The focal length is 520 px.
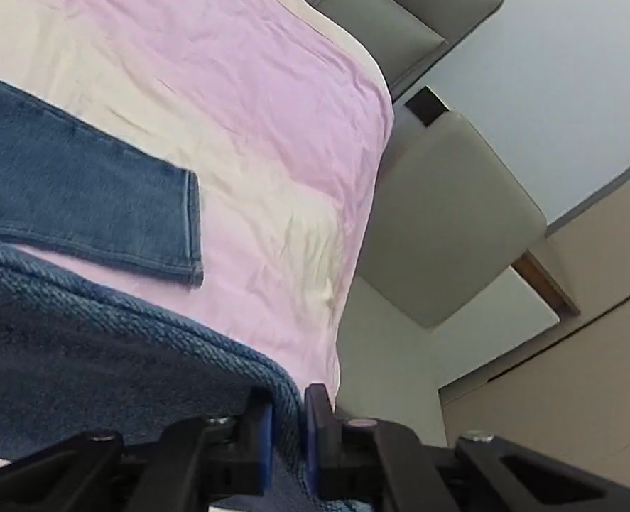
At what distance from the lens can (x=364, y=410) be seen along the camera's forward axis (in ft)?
3.11

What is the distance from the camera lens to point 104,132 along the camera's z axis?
1.903ft

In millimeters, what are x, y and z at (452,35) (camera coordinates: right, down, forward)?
(369, -589, 1292)

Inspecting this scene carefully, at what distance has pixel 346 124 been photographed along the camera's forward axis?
36.73 inches

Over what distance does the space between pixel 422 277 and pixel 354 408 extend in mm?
438

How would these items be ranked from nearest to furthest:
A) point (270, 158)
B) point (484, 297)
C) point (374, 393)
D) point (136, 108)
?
point (136, 108), point (270, 158), point (374, 393), point (484, 297)

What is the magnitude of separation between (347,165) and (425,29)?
2.000 ft

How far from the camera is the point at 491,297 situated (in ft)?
4.70

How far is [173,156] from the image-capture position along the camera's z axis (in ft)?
2.11

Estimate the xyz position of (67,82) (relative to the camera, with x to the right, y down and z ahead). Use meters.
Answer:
(-0.306, -0.218, 0.580)

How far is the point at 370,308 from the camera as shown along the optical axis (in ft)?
3.93

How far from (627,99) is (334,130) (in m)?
1.21

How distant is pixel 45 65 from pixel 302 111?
441 millimetres

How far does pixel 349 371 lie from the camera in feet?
3.25

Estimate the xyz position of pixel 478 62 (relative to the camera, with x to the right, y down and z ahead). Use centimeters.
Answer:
(48.7, -57.4, 144.1)

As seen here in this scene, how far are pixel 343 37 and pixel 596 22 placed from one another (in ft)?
2.96

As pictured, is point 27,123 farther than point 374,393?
No

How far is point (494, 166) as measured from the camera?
111.3cm

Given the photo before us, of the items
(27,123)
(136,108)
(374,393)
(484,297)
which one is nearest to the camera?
(27,123)

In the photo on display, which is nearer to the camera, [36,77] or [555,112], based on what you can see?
[36,77]

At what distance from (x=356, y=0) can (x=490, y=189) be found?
55.3 centimetres

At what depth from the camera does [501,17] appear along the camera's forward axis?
135.4 cm

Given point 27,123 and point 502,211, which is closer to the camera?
point 27,123
